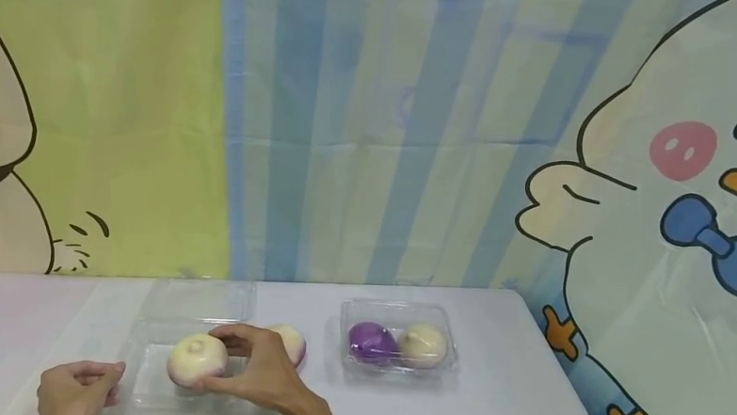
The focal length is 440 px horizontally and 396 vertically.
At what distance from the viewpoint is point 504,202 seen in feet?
2.523

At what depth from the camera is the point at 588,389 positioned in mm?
755

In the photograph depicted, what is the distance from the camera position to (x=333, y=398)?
63.5 cm

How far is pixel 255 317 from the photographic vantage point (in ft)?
2.348

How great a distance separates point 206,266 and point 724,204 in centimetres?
73.5

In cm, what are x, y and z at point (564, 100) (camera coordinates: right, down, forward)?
(27.0, -16.7, 65.5)

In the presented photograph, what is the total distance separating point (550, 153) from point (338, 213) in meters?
0.338

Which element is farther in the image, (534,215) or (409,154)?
(534,215)

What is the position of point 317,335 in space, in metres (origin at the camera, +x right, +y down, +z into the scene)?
(-0.084, 0.231, 0.713)

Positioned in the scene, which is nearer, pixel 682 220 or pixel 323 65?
pixel 323 65

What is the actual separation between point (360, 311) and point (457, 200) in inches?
9.89

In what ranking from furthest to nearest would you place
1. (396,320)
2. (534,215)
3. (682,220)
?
(534,215) > (396,320) > (682,220)

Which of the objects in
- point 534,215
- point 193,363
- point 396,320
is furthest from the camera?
point 534,215

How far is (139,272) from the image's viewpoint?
73.7 centimetres

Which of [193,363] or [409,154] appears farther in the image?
[409,154]

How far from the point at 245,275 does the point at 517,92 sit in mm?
543

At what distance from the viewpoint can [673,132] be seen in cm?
65.2

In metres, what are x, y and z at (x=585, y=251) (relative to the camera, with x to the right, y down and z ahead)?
(0.357, 0.081, 0.789)

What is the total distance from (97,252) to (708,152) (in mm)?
888

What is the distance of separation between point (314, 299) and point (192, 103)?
1.395 ft

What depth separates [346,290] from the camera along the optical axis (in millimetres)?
816

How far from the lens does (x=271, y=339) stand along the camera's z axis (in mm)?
550

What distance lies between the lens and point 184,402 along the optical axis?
1.883ft
